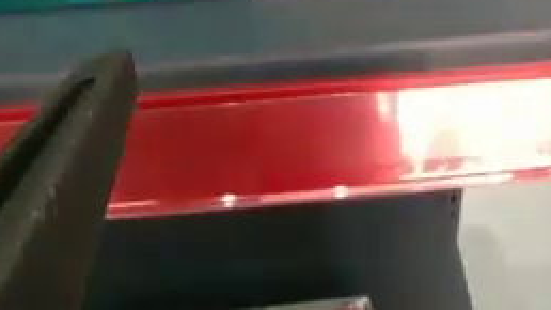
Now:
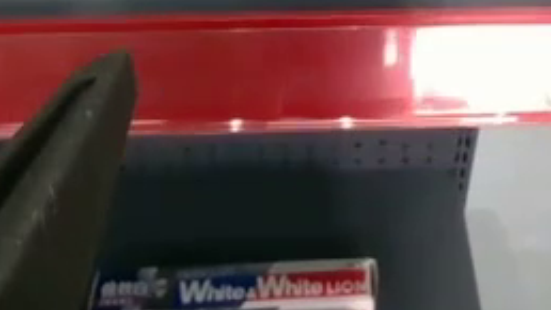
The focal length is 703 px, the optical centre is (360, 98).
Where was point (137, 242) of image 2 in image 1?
[123, 301]
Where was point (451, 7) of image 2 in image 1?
[428, 69]
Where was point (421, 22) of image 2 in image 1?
[400, 86]
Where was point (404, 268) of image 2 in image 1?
[399, 304]
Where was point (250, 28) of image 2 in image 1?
[219, 103]
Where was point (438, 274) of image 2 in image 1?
[434, 308]
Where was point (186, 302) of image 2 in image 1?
out of view
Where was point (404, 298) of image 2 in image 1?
out of view
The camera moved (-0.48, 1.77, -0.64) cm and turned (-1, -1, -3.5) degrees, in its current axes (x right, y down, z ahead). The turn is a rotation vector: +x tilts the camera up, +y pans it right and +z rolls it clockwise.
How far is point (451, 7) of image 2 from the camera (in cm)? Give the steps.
Match in image 1: (428, 69)
Lens distortion: small
Corrected for the turn = (428, 69) rotated by (1, 1, 3.5) degrees = (442, 61)
Disparity in y = 61 - 7 = 54 px
Pixels from centre = 61 - 98 = -37 px
Depth = (focal length · move down - pixels from centre · move ahead) / disparity = (703 · 1.77 - (-37) · (-0.64)) / 54 = (1244.31 - 23.68) / 54 = 1220.63 / 54 = 22.6 cm
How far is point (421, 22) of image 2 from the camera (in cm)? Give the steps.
Match in image 1: (400, 86)
Lens distortion: small
Corrected for the turn = (400, 86) rotated by (1, 1, 3.5) degrees = (413, 77)
Disparity in y = 77 - 22 = 55 px
Pixels from centre = 77 - 98 = -21 px
Depth = (focal length · move down - pixels from centre · move ahead) / disparity = (703 · 1.77 - (-21) · (-0.64)) / 55 = (1244.31 - 13.44) / 55 = 1230.87 / 55 = 22.4 cm
